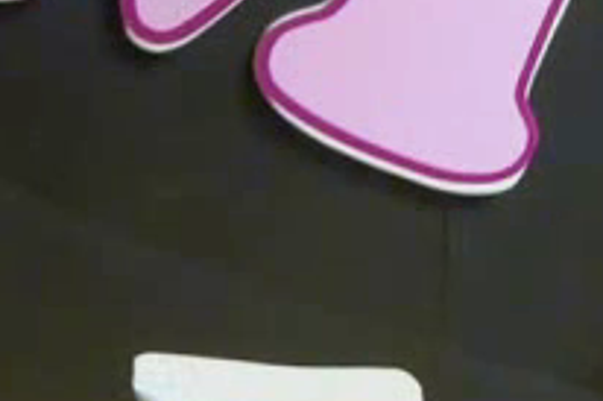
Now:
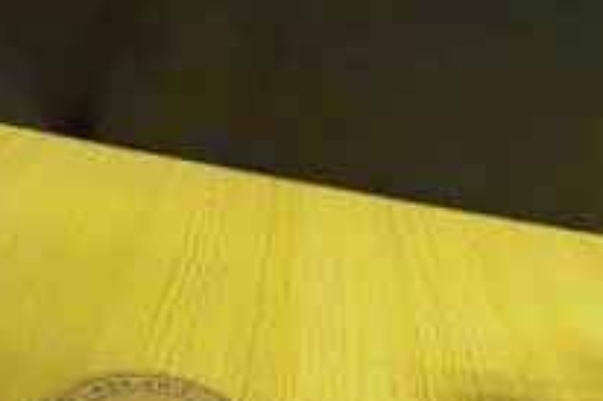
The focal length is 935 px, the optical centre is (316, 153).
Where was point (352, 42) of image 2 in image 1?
out of view
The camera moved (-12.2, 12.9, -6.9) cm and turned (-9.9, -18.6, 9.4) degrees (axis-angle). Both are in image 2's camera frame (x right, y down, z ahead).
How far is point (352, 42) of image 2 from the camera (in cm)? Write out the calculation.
Match in image 1: out of view, so can't triangulate
Estimated depth ~ 56.0 cm
